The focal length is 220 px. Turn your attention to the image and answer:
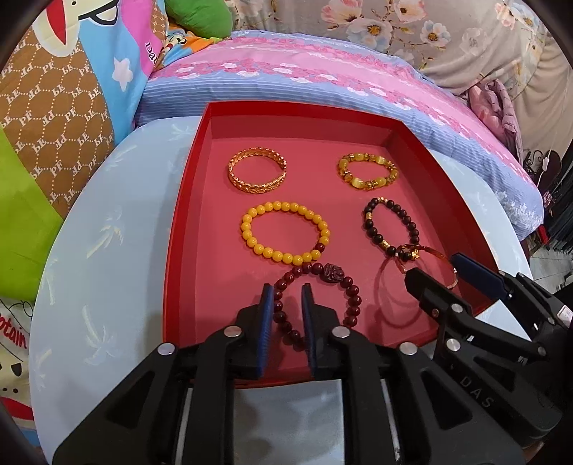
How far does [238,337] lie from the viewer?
0.240 feet

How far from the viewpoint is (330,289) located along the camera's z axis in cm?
15.1

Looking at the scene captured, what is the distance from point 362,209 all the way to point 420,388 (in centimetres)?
17.3

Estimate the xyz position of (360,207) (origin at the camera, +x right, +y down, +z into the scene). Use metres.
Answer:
(0.071, -0.024, 0.201)

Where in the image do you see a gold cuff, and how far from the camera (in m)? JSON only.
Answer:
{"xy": [257, 176], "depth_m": 0.205}

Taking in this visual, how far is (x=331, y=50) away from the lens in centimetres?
60.4

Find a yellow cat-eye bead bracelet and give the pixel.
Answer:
(369, 172)

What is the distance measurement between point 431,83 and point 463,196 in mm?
953

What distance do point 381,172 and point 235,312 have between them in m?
0.217

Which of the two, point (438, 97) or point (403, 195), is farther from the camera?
point (438, 97)

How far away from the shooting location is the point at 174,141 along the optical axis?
231 millimetres

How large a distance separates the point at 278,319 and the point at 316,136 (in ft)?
0.704

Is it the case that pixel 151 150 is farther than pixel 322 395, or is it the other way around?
pixel 151 150

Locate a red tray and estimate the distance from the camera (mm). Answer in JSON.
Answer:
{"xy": [186, 222], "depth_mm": 133}

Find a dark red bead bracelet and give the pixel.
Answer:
(322, 297)

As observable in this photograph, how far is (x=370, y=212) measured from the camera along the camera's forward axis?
193mm

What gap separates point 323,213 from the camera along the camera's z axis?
189 millimetres

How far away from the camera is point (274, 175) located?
209 mm

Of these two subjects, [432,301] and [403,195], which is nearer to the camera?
[432,301]

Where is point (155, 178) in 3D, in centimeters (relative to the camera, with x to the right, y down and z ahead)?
(-13.4, -5.6, 19.3)

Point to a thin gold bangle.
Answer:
(438, 253)

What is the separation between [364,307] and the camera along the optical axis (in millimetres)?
146
